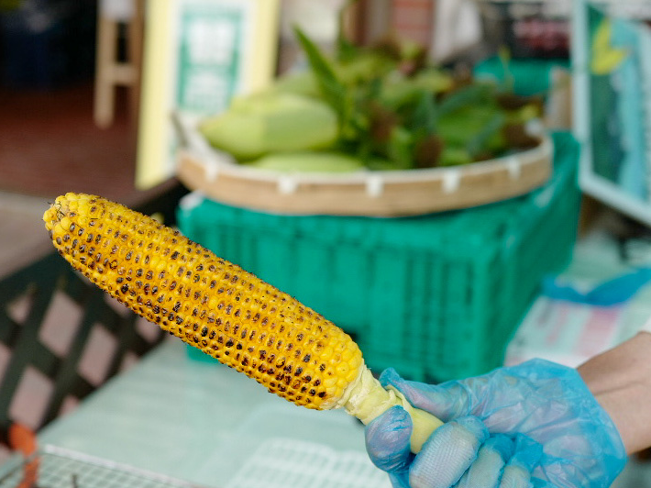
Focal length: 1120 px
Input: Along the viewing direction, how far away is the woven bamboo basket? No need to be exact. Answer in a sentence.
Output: It's about 1.4 meters away.
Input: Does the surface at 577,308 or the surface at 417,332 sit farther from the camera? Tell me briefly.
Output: The surface at 577,308, by depth.
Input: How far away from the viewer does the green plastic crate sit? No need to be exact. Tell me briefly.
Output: 1.4 meters or so.
